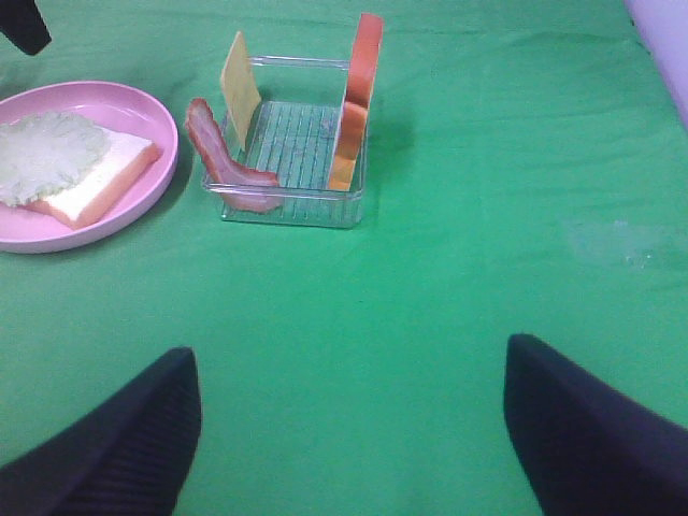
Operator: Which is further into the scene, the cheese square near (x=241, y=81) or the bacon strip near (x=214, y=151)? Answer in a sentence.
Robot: Seen from the camera, of the cheese square near (x=241, y=81) and the bacon strip near (x=214, y=151) the further one is the cheese square.
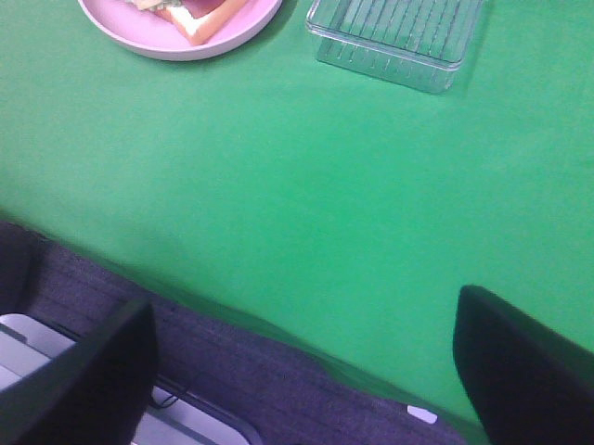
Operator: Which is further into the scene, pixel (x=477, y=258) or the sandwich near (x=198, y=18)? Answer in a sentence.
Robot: Seen from the camera, of pixel (x=477, y=258) and the sandwich near (x=198, y=18) the further one is the sandwich near (x=198, y=18).
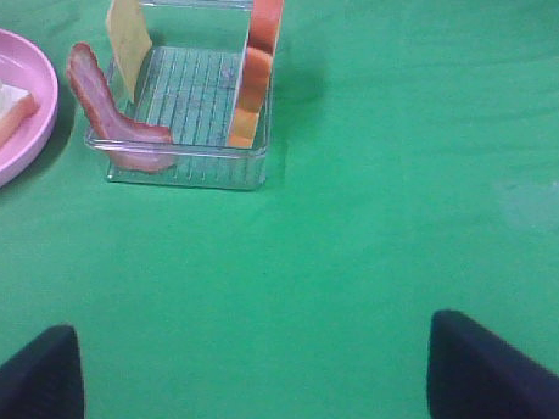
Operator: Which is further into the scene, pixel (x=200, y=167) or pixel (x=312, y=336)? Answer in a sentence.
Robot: Seen from the camera, of pixel (x=200, y=167) and pixel (x=312, y=336) the further one is pixel (x=200, y=167).
